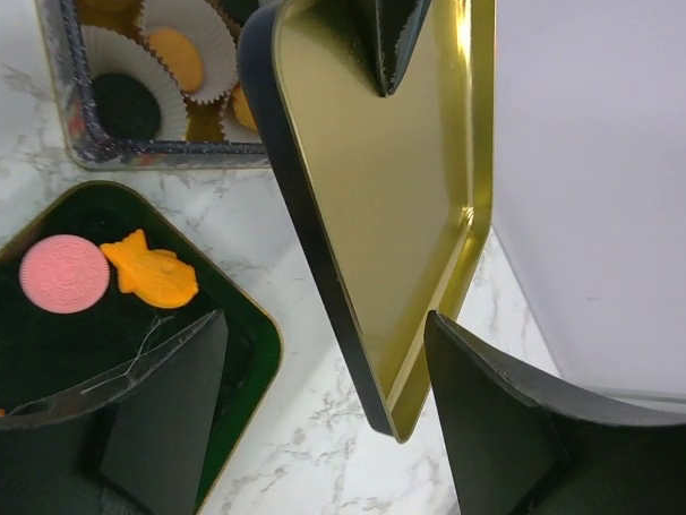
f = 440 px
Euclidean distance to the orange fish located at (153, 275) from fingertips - 6 in
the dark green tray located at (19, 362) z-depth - 9 in
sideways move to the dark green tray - Left 6 in
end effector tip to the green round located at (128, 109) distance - 8 in
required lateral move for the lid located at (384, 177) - Right
